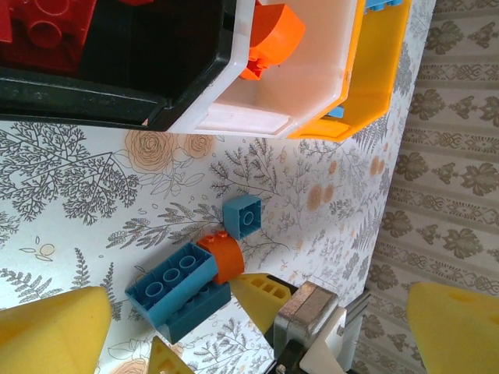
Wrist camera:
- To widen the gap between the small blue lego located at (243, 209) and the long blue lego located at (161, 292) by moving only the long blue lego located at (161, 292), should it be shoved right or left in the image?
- left
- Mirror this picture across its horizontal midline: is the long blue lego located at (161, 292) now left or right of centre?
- left
